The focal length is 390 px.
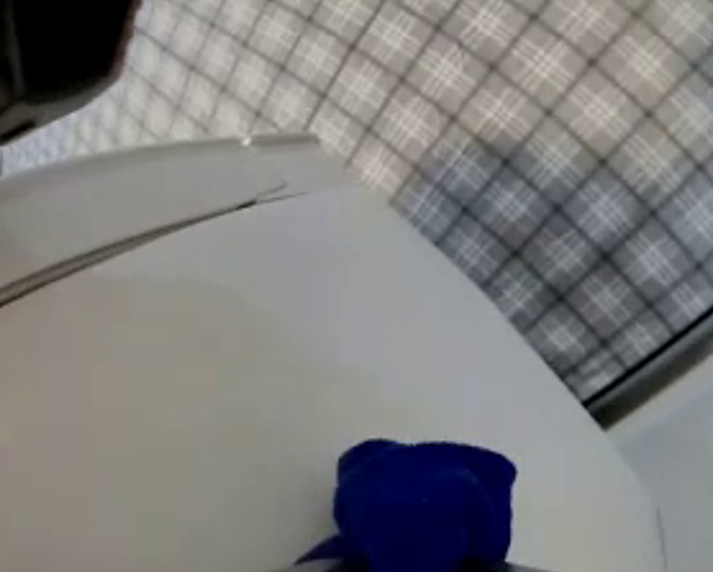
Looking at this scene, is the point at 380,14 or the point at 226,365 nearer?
the point at 226,365

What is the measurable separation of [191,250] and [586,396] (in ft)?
1.539

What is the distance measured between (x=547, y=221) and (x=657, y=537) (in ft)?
1.124

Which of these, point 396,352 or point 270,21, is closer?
point 396,352

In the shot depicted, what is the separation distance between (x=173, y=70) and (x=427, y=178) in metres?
0.466

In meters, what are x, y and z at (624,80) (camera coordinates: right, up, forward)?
(0.258, 0.223, 0.328)

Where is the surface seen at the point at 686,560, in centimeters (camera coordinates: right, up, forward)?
(27.0, -21.8, 19.7)

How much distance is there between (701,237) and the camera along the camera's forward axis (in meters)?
0.321

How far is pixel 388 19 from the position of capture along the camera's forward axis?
1.414 feet

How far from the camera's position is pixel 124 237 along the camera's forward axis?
0.528ft

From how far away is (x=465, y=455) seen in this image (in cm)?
10.2

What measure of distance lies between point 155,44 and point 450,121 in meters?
0.528

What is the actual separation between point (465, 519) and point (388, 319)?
0.138 metres

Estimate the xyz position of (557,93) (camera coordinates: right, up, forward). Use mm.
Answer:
(201, 211, 366)

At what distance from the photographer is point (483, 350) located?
256mm

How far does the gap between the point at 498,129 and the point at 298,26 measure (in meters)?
0.294

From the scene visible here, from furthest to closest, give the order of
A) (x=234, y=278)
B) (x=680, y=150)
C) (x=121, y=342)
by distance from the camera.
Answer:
(x=680, y=150) → (x=234, y=278) → (x=121, y=342)

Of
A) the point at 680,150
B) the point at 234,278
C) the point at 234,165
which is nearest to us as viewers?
the point at 234,278

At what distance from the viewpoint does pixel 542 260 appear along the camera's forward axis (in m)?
0.419

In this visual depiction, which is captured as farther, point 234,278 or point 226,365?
point 234,278

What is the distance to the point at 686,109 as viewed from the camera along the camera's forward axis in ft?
0.992

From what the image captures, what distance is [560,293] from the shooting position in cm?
41.7

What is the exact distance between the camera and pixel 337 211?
276 millimetres
